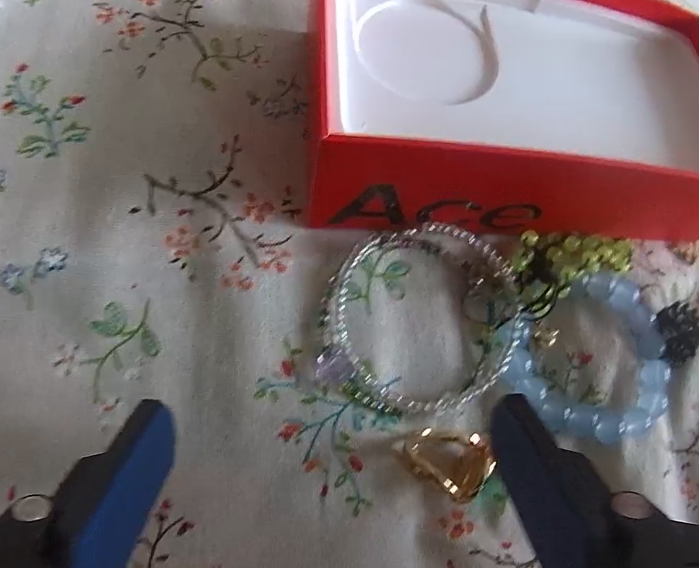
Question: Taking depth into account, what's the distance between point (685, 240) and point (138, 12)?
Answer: 26.3 cm.

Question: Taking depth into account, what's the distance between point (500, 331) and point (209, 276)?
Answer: 10.0 cm.

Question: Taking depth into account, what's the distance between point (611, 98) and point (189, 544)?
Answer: 21.2 cm.

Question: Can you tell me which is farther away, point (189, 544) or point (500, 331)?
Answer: Point (500, 331).

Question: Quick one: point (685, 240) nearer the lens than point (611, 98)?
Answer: No.

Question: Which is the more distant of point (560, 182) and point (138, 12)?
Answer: Point (138, 12).

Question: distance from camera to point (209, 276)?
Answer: 15.5 cm.

